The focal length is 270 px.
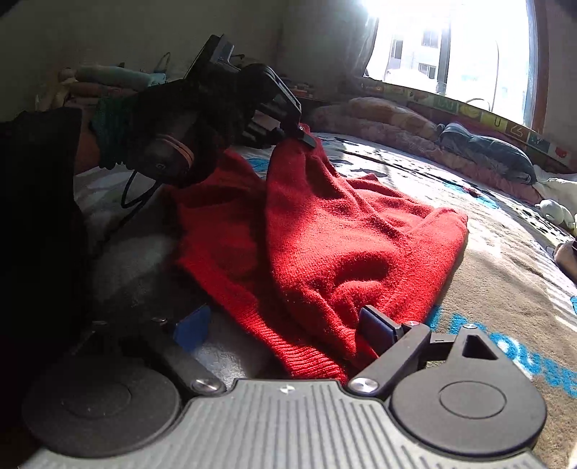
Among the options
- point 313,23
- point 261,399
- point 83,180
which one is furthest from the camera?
point 313,23

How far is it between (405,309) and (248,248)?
12.9 centimetres

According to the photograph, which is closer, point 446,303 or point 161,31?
point 446,303

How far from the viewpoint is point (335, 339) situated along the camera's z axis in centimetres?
12.9

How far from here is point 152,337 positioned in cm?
7.7

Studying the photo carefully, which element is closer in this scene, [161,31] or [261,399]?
[261,399]

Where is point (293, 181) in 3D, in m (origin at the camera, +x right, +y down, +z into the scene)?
(0.009, -0.066, 0.275)

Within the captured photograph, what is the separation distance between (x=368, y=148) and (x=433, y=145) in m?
0.428

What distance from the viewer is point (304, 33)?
1.722 m

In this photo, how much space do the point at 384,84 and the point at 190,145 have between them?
180.2 cm

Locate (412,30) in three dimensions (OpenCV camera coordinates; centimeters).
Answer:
(91.7, -154.6, 131.5)

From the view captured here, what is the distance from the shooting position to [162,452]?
0.111 ft

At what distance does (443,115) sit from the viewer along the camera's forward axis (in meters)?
1.348

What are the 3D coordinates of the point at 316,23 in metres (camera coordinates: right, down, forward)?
(0.254, -1.792, 1.627)

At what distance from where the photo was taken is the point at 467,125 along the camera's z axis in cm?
126.3

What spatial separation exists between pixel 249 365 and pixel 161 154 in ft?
0.586

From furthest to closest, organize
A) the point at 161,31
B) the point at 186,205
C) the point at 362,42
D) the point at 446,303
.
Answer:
the point at 362,42 > the point at 161,31 > the point at 186,205 > the point at 446,303

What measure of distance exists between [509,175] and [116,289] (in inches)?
56.94

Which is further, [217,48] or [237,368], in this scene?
[217,48]

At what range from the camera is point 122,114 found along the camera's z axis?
18.8 centimetres

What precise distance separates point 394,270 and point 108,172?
0.439 meters

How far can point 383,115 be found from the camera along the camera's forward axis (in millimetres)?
1320

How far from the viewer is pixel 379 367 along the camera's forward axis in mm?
67
